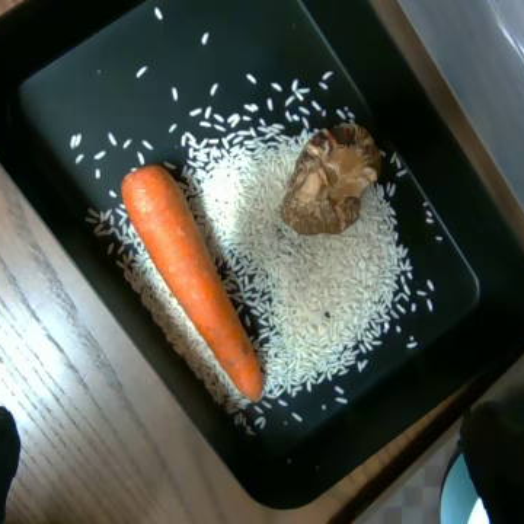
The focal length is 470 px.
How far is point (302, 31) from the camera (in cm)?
26.0
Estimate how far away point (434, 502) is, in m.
0.285
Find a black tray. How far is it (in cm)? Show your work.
Position in the image: (45, 86)
Edges: (102, 297), (411, 76)
Apparent size = √((411 - 102)² + (297 - 76)²) = 380 px
Physical size ≈ 19.3 cm
Distance from the camera = focal length · physical size / apparent size = 470 · 19.3 / 380 = 23.9 cm
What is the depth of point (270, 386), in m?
0.268
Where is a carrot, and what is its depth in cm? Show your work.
Position in the image: (156, 203)
Edges: (138, 171), (252, 399)
Apparent size = √((252 - 138)² + (399 - 171)²) = 255 px
Physical size ≈ 13.2 cm
Distance from the camera = focal length · physical size / apparent size = 470 · 13.2 / 255 = 24.3 cm
